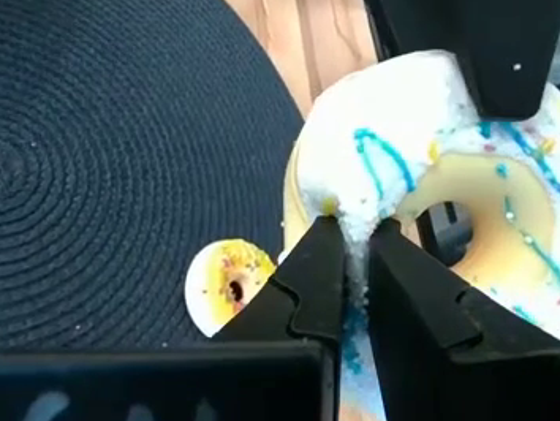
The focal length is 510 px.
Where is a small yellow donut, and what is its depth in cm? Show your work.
Location: (230, 271)
Edge pixels: (189, 312), (255, 246)
Span in the image = sqrt((255 - 189)**2 + (312 - 246)**2) = 93 px
Real span ~ 4.4 cm
Distance from the camera = focal length * real span / span in the image = 510 * 4.4 / 93 = 24.1 cm
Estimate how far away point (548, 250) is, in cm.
12.3
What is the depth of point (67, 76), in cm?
24.7
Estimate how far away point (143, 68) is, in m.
0.280
